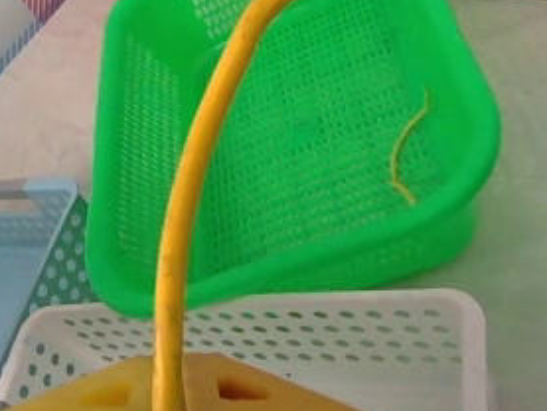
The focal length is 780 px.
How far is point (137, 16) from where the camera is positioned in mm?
679

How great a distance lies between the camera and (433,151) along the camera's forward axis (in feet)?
1.822

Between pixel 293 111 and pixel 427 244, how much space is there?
0.213 meters

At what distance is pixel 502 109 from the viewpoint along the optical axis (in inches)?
22.00

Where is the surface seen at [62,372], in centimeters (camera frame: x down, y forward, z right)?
(11.3, 53.1, -14.5)

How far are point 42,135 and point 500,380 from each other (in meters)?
0.520

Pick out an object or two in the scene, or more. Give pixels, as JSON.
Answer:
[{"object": "yellow wire", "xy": [222, 85]}]

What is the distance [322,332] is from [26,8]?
2.339 feet

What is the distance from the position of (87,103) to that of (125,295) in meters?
0.369

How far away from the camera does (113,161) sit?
21.85 inches

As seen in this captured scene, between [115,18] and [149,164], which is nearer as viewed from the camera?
[149,164]

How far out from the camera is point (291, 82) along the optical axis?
661 millimetres

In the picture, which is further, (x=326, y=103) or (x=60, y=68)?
(x=60, y=68)

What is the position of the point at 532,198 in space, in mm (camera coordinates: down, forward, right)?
(-6, 509, 158)

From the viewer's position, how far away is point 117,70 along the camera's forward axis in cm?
62.5

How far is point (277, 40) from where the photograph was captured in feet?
2.301

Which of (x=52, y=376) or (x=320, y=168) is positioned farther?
(x=320, y=168)

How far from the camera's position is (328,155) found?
1.958 feet
